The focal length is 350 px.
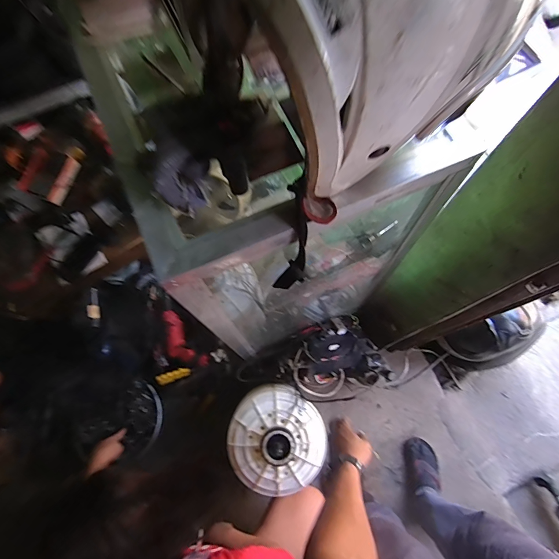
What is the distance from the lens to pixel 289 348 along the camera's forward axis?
1.017 m

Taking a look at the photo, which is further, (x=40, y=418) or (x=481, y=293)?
(x=40, y=418)

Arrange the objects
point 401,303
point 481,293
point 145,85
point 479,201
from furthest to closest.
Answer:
point 401,303
point 481,293
point 479,201
point 145,85

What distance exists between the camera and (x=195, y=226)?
1.600 feet

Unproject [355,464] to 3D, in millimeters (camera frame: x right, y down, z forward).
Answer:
(138, 336, 637)

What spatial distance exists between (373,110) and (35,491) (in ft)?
5.404

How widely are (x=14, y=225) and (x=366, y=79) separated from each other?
130.3cm

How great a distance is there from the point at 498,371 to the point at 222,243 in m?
1.493

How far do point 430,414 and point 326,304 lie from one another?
63.2cm

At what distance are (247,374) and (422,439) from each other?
0.687 meters

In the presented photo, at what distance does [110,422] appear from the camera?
1166 millimetres

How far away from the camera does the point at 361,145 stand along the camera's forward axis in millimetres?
267

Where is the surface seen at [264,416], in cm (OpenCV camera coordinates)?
(-4.2, 37.4, 96.2)

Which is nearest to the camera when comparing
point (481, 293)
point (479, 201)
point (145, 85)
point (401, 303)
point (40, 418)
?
point (145, 85)

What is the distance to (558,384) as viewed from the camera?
1.465m

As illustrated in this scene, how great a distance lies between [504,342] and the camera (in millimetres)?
1039

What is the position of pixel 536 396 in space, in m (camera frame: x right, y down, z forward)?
(1.019, 0.465, 1.398)

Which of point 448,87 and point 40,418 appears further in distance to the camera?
point 40,418

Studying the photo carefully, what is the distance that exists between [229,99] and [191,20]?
7.8 centimetres

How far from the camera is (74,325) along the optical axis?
117.5cm

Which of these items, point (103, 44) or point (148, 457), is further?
point (148, 457)

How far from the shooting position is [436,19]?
0.201 meters

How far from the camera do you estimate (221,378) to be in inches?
50.62
